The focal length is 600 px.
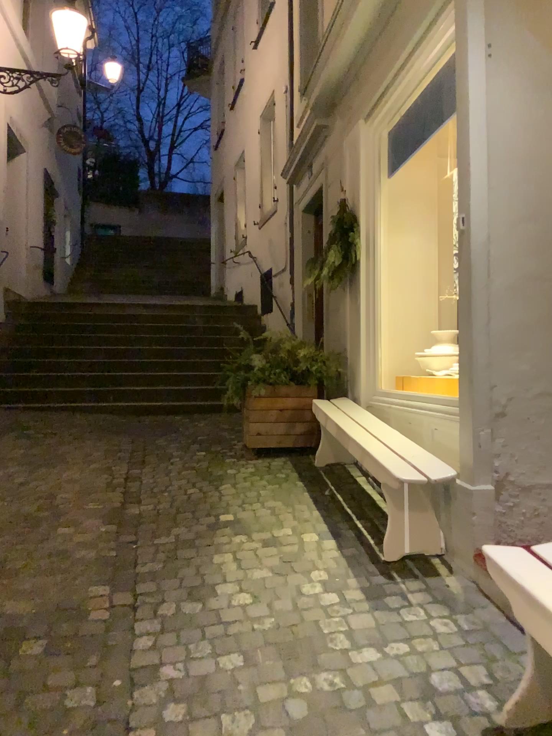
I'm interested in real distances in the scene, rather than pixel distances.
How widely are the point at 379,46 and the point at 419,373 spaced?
7.03ft

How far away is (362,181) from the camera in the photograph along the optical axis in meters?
4.27

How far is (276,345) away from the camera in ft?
15.4

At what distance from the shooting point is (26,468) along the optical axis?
4.28 meters

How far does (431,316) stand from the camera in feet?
14.2

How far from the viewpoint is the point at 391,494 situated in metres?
2.76

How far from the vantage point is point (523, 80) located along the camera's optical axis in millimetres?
2660

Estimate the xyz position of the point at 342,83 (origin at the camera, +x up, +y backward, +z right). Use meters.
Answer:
(2.02, -4.41, 0.49)

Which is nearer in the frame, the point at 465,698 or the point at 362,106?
the point at 465,698

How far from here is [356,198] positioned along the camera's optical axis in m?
4.33

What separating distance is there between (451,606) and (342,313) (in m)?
2.66

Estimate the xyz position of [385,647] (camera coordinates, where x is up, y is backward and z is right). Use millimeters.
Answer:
(-977, -2057, 376)

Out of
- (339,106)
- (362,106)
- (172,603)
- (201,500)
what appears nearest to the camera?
(172,603)

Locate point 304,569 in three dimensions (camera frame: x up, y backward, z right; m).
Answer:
(-0.93, -2.68, 0.13)

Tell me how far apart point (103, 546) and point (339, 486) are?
1485mm

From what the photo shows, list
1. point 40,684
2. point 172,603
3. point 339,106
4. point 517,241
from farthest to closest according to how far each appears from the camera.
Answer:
point 339,106 > point 517,241 > point 172,603 > point 40,684

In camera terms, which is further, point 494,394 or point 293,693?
point 494,394

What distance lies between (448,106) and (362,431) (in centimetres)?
186

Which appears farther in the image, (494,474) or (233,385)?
(233,385)

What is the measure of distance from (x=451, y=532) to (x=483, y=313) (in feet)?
3.18

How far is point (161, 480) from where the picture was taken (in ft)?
13.3

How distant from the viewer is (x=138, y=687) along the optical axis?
1.91 m

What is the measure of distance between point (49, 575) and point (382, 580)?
1457mm
